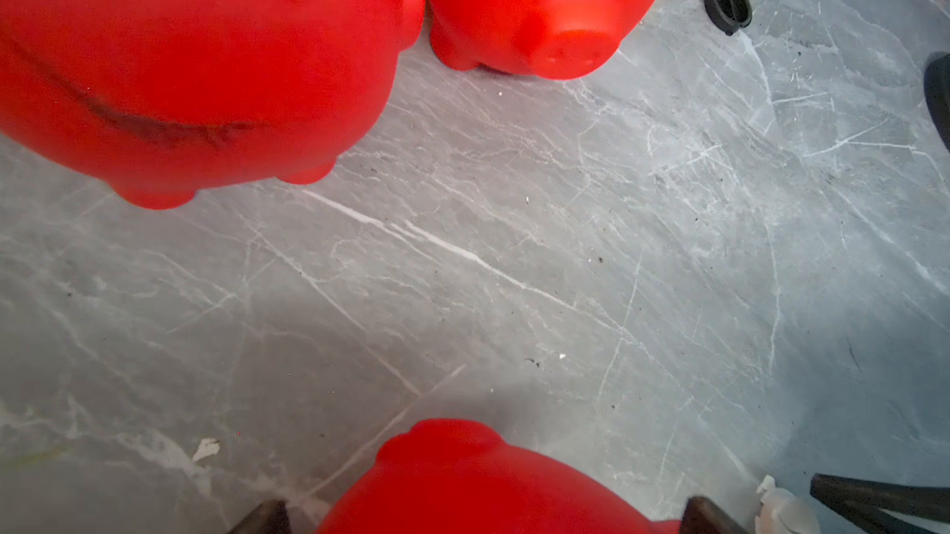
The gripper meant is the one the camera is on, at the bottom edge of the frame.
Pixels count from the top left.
Give the along-axis distance from the fingertip plane to the red piggy bank at (182, 65). Give it in inches.
Around 1.1 inches
How much lateral travel brings the tool tip in line with the red piggy bank at (182, 65), in inches?
Left by 2.4 inches
For the red piggy bank at (182, 65), give the up-or-down offset from the gripper's boresight in the wrist image. Give it in inches.
Up by 3.5 inches
